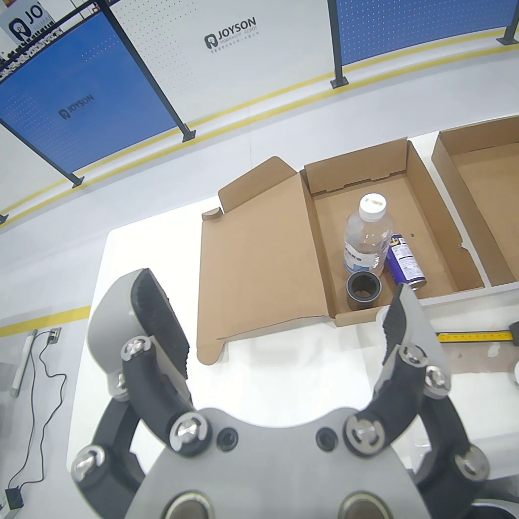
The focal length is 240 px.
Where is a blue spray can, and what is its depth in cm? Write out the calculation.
Pixel: (405, 260)
Endpoints: (389, 270), (414, 256)
Span in the image = sqrt((414 - 389)**2 + (270 - 256)**2) = 29 px
True span ~ 4.4 cm
Depth = focal length * true span / span in the image = 240 * 4.4 / 29 = 36.4 cm
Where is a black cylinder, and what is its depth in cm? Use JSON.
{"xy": [365, 290], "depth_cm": 36.9}
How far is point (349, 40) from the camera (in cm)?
178.6
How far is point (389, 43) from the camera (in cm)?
181.5
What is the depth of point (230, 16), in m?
1.589
